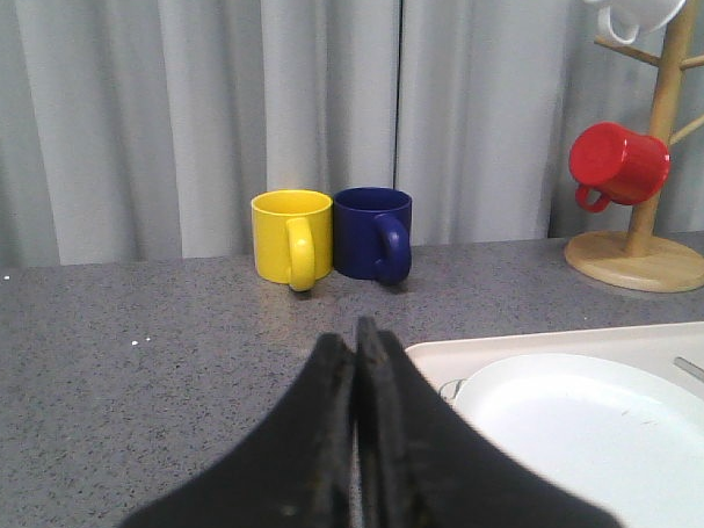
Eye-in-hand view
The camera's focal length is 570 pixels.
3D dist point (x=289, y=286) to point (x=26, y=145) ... 34.3 centimetres.
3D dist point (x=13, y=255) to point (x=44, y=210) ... 7.9 centimetres.
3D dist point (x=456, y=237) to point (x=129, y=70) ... 43.2 centimetres.
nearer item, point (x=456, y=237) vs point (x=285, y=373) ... Point (x=285, y=373).
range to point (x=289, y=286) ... 61.0 centimetres.
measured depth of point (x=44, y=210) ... 67.5 centimetres.
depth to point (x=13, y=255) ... 70.3 centimetres.
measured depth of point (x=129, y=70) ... 63.0 centimetres.
